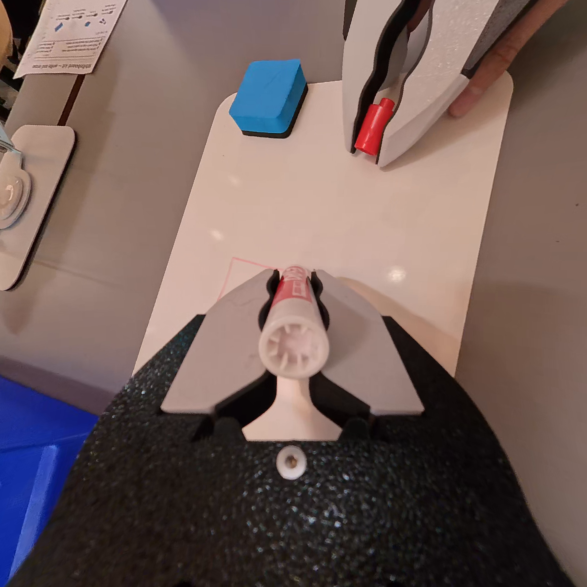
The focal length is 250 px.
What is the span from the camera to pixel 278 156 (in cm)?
20.4

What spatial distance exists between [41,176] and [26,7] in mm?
2010

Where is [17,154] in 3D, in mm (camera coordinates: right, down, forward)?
(-388, -195, 346)

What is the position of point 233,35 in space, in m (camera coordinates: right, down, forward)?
(-0.062, -0.263, 0.251)

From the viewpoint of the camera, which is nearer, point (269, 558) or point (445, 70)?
point (269, 558)

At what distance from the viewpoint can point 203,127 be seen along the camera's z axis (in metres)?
0.242

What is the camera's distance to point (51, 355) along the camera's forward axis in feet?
0.846

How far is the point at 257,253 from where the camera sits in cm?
19.5

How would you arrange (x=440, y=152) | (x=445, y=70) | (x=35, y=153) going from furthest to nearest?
1. (x=35, y=153)
2. (x=440, y=152)
3. (x=445, y=70)

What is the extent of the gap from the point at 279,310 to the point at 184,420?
36 mm

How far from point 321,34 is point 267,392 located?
0.291 meters

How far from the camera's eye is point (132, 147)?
0.275m

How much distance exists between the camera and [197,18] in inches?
10.91

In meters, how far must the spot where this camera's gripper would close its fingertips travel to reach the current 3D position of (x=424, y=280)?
0.081

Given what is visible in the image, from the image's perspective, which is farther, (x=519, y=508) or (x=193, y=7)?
(x=193, y=7)

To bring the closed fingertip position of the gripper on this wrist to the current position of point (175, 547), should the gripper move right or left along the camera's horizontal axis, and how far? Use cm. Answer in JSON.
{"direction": "left", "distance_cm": 1.8}

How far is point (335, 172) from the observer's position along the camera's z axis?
0.184m

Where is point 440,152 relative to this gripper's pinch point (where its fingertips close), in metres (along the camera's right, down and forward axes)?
(0.097, -0.082, 0.018)

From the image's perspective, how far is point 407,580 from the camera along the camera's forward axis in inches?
1.43

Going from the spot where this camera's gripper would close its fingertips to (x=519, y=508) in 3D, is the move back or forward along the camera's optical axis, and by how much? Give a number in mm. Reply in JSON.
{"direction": "back", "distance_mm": 97}

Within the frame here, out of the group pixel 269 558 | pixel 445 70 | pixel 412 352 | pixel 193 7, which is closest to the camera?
pixel 269 558

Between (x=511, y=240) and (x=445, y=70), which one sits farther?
(x=511, y=240)

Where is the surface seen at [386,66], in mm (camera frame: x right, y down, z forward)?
(54, -131, 142)

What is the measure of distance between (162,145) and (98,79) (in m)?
0.189

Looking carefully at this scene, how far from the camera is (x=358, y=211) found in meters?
0.173

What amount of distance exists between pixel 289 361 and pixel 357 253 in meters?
0.121
